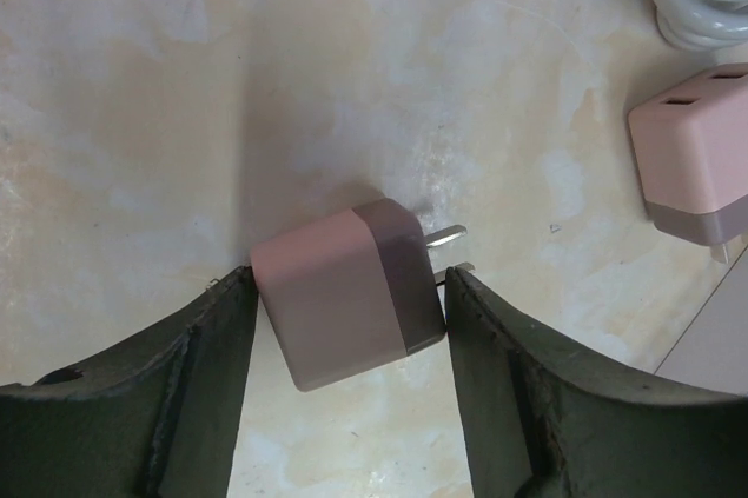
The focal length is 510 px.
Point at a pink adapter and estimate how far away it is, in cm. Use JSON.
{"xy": [717, 127], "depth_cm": 14.4}
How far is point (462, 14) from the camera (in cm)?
14.7
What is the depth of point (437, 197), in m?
0.16
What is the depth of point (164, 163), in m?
0.14
